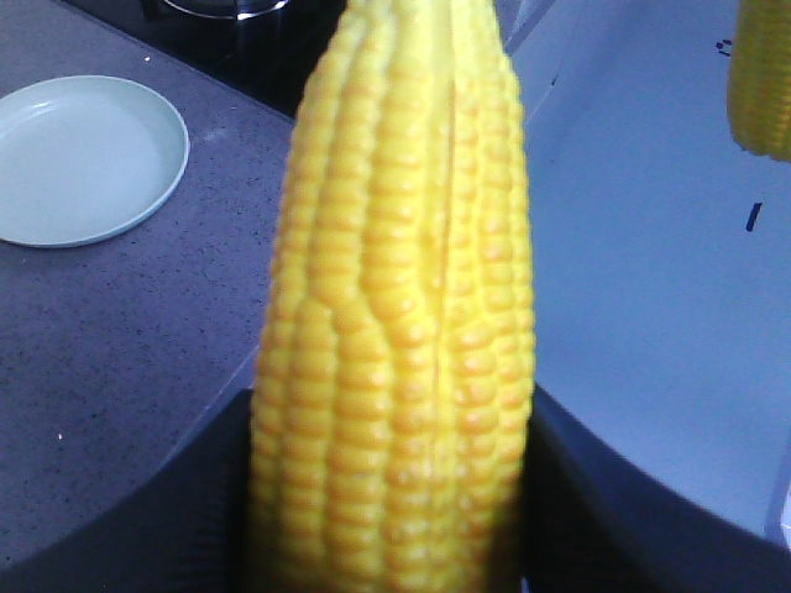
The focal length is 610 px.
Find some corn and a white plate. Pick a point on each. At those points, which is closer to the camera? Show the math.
Corn: at (393, 386), depth ≈ 8.4 cm
White plate: at (94, 147), depth ≈ 56.7 cm
Comparison: 8.4 < 56.7
Closer to the camera: corn
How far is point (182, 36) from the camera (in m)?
0.666
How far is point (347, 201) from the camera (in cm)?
8.7
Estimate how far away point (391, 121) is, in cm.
8.7
